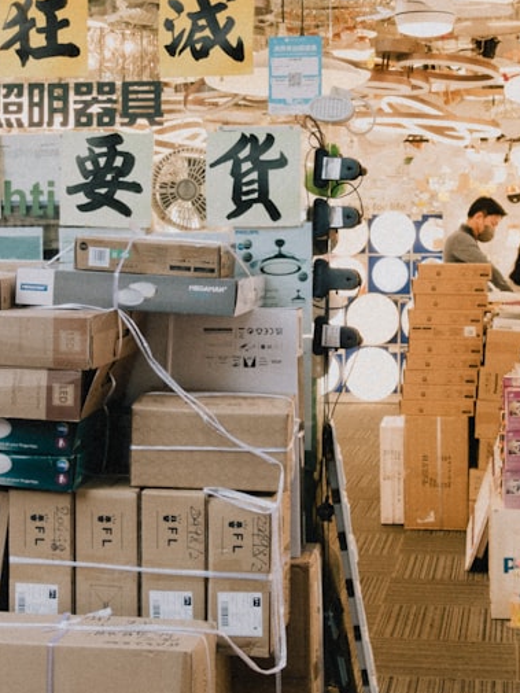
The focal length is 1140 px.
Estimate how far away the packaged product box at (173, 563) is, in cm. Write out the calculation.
Opposite edges: (171, 490), (171, 620)
True span ≈ 33.0 cm
Span in the image = 620 − 490 = 130 px
Depth = focal length × true span ÷ span in the image = 1140 × 33.0 ÷ 130 = 289.4 cm
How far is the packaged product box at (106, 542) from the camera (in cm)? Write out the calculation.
Opposite edges: (107, 485), (106, 612)
True span ≈ 32.6 cm
Span in the image = √((107 − 106)² + (612 − 485)²) = 127 px
Depth = focal length × true span ÷ span in the image = 1140 × 32.6 ÷ 127 = 292.6 cm
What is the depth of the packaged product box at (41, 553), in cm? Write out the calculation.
Opposite edges: (41, 492), (40, 614)
True span ≈ 31.6 cm
Span in the image = √((41 − 40)² + (614 − 492)²) = 122 px
Depth = focal length × true span ÷ span in the image = 1140 × 31.6 ÷ 122 = 295.3 cm
